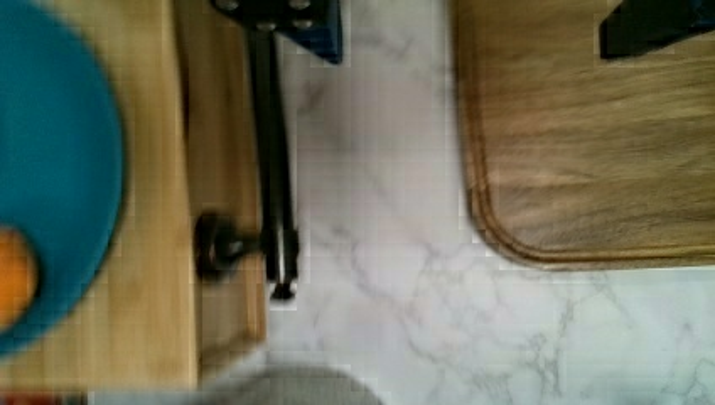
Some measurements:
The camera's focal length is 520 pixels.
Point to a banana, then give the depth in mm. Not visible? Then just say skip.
skip

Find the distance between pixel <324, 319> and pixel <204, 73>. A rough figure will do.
210 millimeters

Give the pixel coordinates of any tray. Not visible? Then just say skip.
<591, 144>

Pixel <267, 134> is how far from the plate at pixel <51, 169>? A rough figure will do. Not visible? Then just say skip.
133 millimeters

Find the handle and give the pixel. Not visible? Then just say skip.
<274, 169>

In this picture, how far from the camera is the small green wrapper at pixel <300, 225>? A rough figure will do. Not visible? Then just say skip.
skip

